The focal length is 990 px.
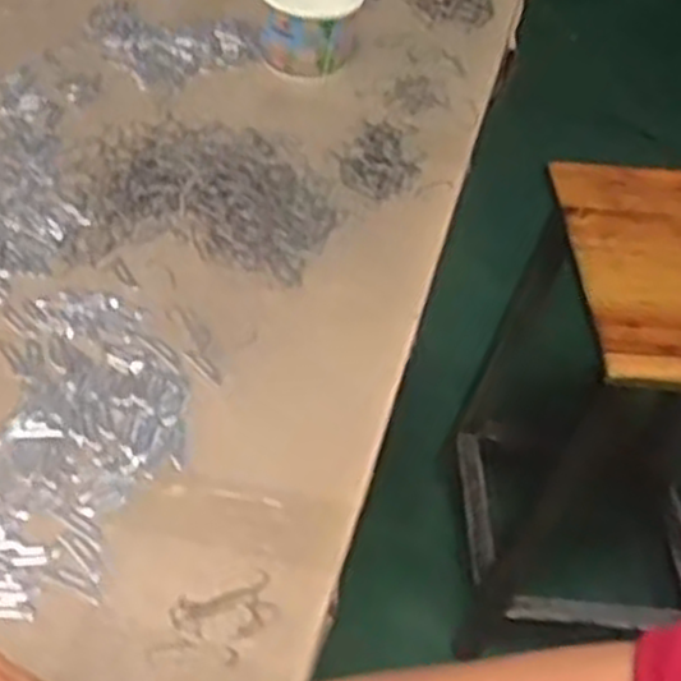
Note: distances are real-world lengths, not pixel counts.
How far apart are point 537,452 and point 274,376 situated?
918mm

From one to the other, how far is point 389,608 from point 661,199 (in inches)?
26.09

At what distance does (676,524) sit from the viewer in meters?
1.460

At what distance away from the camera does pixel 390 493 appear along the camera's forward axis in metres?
1.508

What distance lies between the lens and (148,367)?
0.648m

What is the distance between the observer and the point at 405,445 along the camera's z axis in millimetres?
1566

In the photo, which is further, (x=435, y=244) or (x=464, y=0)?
(x=464, y=0)

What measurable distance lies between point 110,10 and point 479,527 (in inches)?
31.52

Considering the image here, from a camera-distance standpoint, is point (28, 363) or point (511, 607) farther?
point (511, 607)

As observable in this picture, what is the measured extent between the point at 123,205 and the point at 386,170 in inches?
8.51

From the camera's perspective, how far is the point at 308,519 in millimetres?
597

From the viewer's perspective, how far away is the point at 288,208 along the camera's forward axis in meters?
0.758

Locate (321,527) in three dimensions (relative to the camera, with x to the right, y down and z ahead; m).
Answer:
(-0.013, 0.109, 0.594)

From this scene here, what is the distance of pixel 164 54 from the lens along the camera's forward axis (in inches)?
34.58

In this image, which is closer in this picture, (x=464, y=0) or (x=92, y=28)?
(x=92, y=28)

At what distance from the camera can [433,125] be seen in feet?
2.806

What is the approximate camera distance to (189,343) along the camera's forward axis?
2.196 ft

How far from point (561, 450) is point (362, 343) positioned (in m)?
0.920

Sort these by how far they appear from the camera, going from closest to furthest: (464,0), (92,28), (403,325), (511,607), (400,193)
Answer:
(403,325)
(400,193)
(92,28)
(464,0)
(511,607)

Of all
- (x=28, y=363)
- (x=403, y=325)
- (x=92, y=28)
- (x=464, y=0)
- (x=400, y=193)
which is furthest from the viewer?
(x=464, y=0)

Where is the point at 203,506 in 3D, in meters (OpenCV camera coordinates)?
(-0.082, 0.098, 0.592)

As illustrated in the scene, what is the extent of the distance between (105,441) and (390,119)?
0.404 meters

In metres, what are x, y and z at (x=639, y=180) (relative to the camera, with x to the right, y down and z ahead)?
(0.320, -0.174, 1.100)
